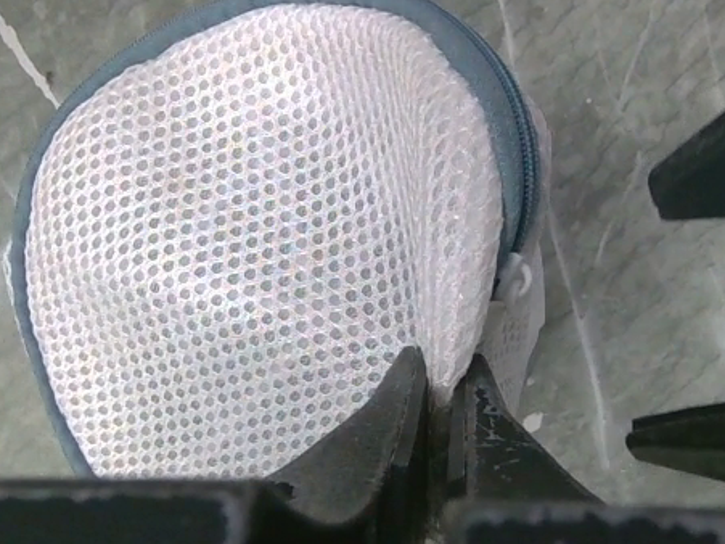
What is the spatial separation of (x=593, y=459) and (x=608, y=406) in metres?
0.02

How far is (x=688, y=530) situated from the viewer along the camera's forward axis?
3.1 centimetres

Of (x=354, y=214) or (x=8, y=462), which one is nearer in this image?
(x=354, y=214)

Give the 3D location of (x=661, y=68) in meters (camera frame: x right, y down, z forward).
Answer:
(0.113, -0.078, 0.250)

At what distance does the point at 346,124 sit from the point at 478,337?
2.58 inches

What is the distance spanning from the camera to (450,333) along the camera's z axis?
0.12 m

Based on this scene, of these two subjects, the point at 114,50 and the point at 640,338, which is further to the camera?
the point at 114,50

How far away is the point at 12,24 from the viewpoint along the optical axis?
30.9 centimetres

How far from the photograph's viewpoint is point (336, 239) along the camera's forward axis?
0.547 feet

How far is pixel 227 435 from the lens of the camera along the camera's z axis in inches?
6.84

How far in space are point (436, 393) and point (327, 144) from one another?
7.2 cm

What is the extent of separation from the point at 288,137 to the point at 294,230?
22 mm

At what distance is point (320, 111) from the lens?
0.17m

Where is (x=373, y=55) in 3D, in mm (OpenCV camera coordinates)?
(3, -48, 156)

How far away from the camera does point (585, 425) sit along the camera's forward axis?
0.25m

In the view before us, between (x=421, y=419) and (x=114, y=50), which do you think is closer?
(x=421, y=419)

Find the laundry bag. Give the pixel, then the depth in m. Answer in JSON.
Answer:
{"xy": [266, 216], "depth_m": 0.170}

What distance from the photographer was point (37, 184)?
0.596 ft
